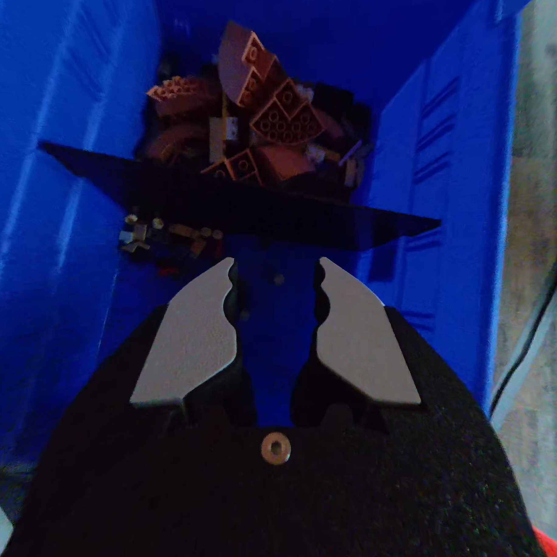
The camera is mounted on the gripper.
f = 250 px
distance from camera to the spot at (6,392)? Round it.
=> 11 centimeters
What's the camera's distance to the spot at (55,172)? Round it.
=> 12 centimeters
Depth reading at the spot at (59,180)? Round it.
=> 12 centimeters
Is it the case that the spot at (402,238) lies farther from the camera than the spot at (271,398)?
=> No
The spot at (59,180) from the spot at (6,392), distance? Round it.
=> 10 centimeters
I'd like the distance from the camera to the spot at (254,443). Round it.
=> 5 centimeters
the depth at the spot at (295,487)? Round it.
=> 4 centimeters
